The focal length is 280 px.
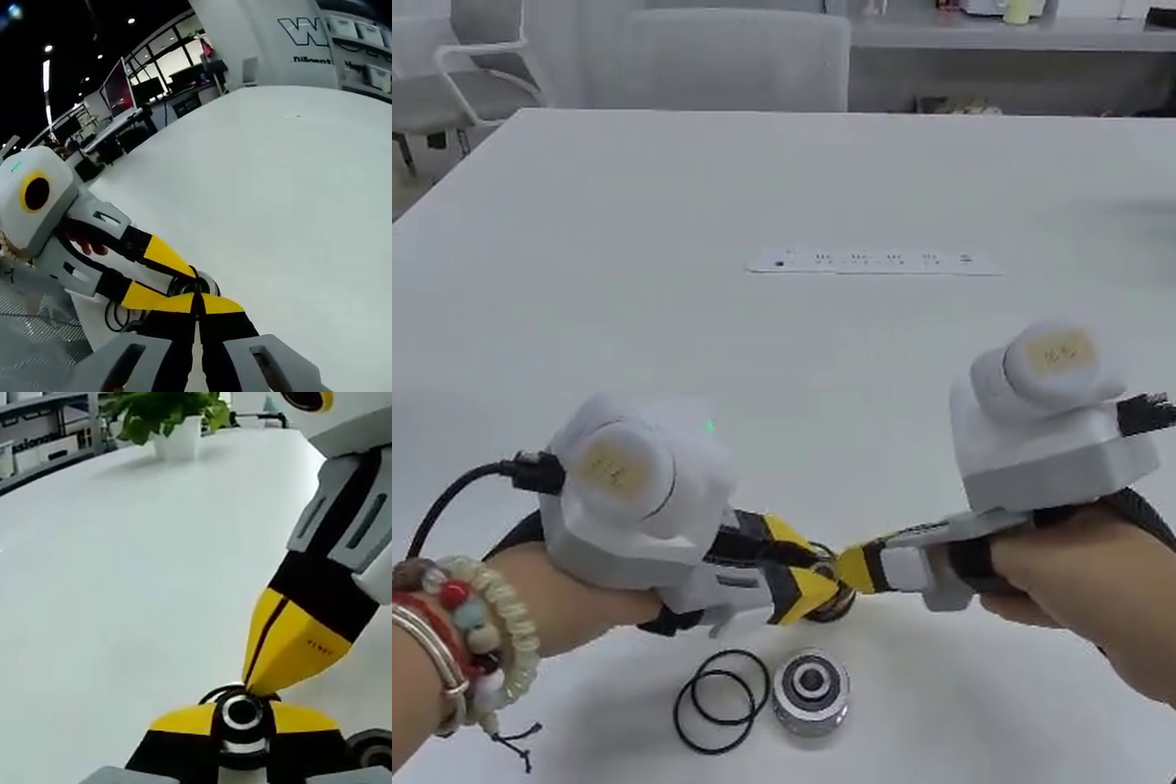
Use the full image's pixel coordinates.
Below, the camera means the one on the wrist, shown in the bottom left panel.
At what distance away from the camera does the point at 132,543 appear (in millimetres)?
328

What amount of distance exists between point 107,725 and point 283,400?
19.3 centimetres

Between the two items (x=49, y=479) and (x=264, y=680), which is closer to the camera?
(x=264, y=680)

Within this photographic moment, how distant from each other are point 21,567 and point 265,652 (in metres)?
0.337

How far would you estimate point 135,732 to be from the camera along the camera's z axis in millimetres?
141

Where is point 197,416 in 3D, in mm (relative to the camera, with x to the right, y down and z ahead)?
(-15, -472, 684)

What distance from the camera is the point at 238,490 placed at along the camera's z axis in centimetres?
46.1

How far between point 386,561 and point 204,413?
770 millimetres

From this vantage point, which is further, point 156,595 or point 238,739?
point 156,595

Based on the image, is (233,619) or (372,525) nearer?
(372,525)

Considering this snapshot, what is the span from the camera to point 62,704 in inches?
6.23

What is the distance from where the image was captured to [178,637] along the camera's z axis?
0.646ft

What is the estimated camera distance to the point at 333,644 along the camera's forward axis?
0.311ft

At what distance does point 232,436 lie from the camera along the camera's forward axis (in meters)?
1.196

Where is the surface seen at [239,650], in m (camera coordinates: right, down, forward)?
(0.027, 0.041, 0.181)

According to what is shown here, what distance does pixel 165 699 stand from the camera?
0.157 meters

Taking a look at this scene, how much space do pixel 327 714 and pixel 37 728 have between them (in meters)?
0.175
